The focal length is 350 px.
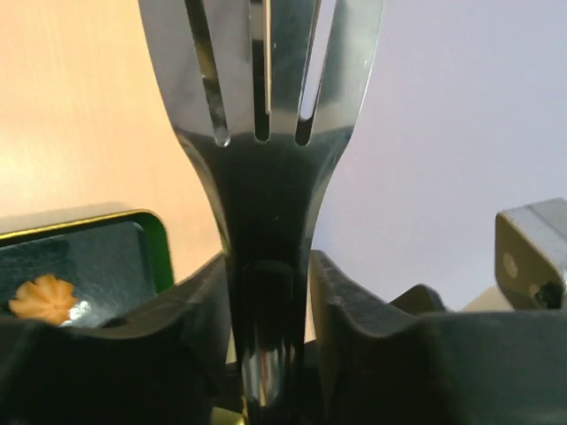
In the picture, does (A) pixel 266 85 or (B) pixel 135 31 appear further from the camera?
(B) pixel 135 31

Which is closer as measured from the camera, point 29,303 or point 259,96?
point 259,96

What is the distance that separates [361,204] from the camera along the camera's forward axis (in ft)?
2.29

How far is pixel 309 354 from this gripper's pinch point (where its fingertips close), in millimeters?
50

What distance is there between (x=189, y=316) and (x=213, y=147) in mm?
43

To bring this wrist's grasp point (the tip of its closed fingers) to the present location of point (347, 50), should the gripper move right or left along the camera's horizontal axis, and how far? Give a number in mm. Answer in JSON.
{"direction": "right", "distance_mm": 20}

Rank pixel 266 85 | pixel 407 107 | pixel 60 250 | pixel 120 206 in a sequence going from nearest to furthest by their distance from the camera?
pixel 266 85 < pixel 60 250 < pixel 120 206 < pixel 407 107

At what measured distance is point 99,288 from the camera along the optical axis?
29.0 centimetres

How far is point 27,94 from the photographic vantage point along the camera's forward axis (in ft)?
0.83

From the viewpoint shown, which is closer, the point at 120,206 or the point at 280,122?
the point at 280,122

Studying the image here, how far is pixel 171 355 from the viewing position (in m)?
0.06

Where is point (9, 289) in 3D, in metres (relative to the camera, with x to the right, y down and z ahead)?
(-0.185, 0.048, 0.229)

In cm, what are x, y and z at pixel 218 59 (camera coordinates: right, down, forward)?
(-1.6, -3.7, 8.2)

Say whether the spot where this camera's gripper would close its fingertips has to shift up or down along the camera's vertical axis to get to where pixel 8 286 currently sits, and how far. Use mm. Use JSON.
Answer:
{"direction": "down", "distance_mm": 30}

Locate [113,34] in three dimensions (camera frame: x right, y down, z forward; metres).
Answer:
(-0.160, -0.171, 0.319)

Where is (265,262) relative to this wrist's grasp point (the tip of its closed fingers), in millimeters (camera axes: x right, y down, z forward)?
(-1, -2, -43)

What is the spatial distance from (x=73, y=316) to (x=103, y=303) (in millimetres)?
28

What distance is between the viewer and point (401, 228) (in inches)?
26.61

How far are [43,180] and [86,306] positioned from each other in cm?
10.4

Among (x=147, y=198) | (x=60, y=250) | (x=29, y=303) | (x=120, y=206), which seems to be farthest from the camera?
(x=147, y=198)

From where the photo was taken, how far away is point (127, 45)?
332 millimetres

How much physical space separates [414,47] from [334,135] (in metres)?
0.62

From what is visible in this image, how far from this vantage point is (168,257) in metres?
0.34

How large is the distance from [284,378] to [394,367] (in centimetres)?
9.2

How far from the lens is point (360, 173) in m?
0.69

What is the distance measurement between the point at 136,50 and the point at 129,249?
0.20m

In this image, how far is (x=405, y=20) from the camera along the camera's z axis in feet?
1.98
